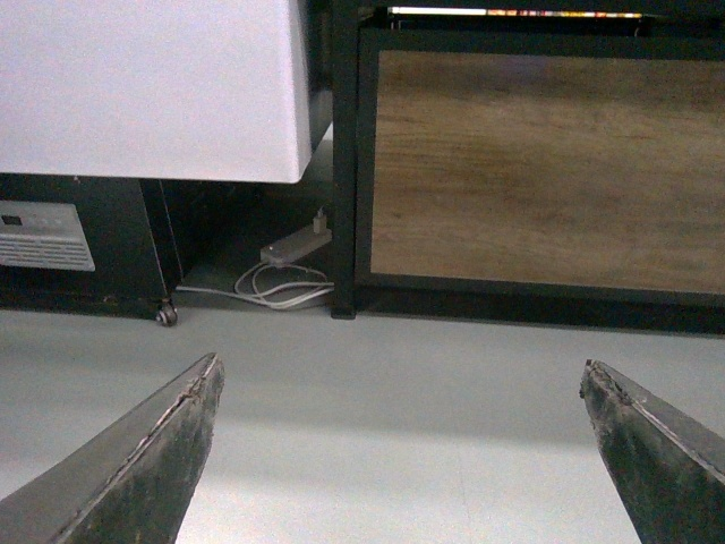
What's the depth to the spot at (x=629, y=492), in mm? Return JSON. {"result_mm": 85}
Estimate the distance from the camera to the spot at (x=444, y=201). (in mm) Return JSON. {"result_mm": 835}
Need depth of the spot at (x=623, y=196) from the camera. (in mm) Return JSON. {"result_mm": 787}
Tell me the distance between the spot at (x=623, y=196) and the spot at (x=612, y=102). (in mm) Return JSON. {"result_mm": 167}
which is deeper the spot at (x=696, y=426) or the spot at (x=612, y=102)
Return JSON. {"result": "spot at (x=612, y=102)"}
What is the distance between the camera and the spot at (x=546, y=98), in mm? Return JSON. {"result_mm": 716}
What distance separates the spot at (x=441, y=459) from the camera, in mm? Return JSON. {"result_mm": 699}
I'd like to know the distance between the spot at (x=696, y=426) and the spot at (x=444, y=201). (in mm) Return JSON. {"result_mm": 783}
